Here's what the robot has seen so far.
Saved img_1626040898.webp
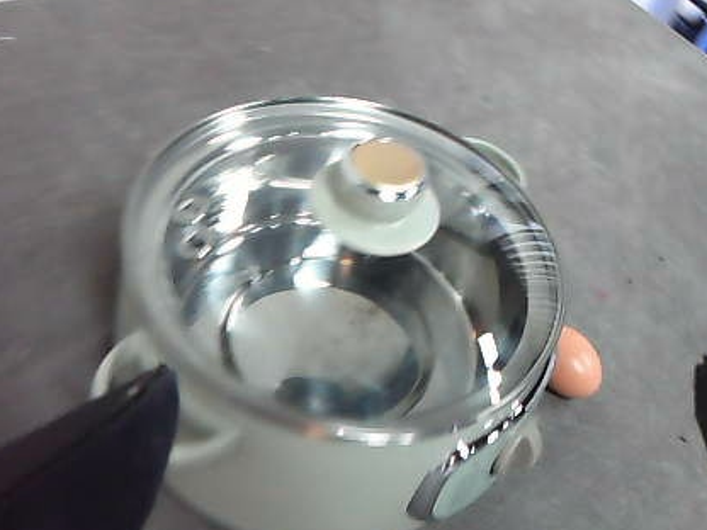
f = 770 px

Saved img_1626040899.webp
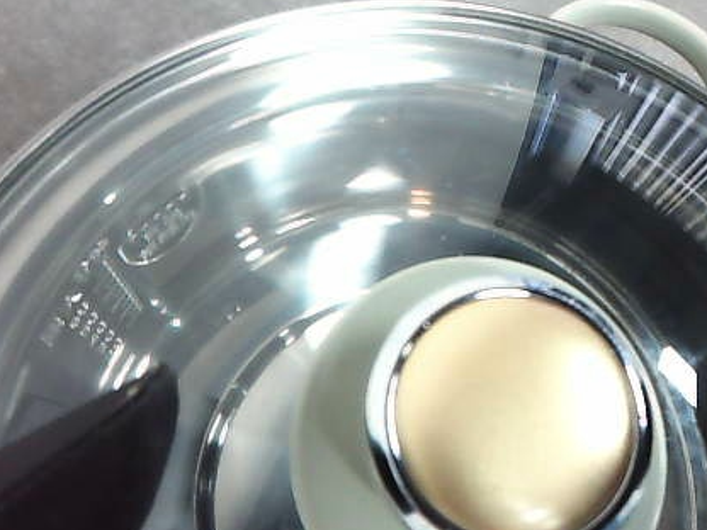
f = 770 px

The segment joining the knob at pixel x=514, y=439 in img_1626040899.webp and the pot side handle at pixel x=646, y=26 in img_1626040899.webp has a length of 172 millimeters.
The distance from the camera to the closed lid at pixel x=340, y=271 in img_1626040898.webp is 530 millimeters.
